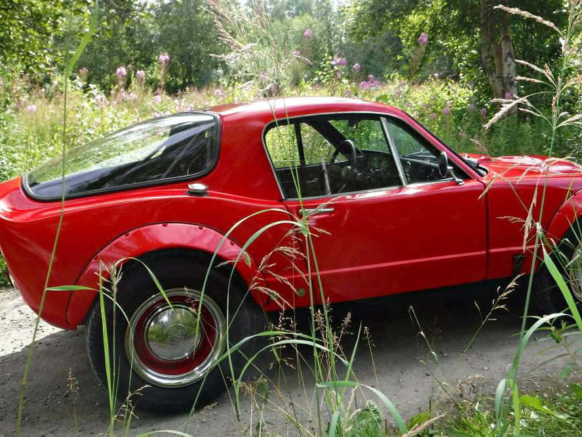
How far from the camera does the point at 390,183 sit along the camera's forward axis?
373 centimetres

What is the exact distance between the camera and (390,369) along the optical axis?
11.9 ft

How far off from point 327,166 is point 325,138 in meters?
0.24

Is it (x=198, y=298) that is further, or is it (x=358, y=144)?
(x=358, y=144)

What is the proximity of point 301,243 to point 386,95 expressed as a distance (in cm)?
687

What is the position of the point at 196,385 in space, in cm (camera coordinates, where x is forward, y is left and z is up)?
(327, 49, -86)

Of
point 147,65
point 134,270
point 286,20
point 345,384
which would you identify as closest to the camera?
point 345,384

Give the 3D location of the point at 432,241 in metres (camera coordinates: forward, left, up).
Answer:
(3.66, -0.83, -0.13)

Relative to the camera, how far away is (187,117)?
3.78 meters

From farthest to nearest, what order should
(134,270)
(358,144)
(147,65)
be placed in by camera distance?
(147,65) > (358,144) > (134,270)

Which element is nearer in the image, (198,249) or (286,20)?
(198,249)

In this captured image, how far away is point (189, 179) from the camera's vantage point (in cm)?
338

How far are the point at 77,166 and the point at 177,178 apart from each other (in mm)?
591

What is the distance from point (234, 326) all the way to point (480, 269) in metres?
1.56

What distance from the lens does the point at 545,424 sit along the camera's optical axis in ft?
8.30

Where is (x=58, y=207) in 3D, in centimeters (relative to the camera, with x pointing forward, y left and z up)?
(317, 115, 6)

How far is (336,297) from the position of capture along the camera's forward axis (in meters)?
3.53

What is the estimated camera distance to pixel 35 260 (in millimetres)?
3052

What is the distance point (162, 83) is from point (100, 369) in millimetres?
7680

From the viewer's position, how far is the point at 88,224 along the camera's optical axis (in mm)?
3093

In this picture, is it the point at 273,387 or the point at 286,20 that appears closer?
the point at 273,387

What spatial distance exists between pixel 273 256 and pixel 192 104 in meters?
7.99

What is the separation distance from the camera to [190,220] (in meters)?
3.24
